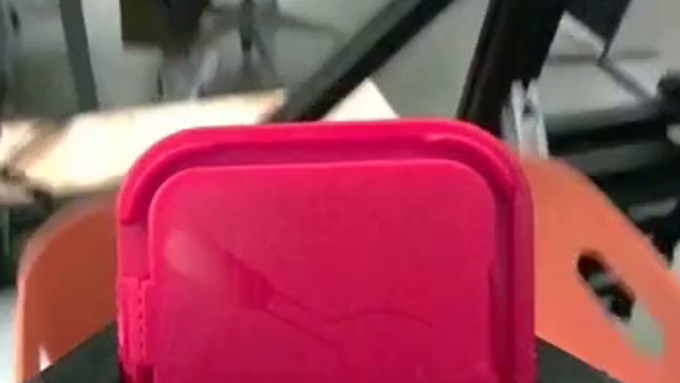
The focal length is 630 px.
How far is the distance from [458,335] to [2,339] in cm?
36.8

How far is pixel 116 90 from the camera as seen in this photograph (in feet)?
6.418

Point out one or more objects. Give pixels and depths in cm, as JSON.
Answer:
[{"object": "red boxy tin", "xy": [333, 333], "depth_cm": 7.1}]

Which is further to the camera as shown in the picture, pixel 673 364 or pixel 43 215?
pixel 43 215

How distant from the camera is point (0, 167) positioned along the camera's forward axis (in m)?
0.470

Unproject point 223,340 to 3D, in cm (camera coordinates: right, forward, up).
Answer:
(-1.3, 7.0, -1.7)

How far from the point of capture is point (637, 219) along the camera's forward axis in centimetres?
57.0

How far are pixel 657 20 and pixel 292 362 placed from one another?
299.4cm

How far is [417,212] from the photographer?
7.2 cm

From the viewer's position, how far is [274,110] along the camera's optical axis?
382mm

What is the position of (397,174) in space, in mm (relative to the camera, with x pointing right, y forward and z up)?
(6, 73, 2)

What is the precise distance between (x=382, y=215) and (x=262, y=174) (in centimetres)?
1.4

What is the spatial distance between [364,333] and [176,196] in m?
0.026

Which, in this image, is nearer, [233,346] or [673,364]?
[233,346]

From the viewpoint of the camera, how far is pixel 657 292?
295 mm

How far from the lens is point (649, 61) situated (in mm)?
2617

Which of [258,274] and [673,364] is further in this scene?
[673,364]

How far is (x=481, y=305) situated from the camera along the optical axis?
2.87 inches
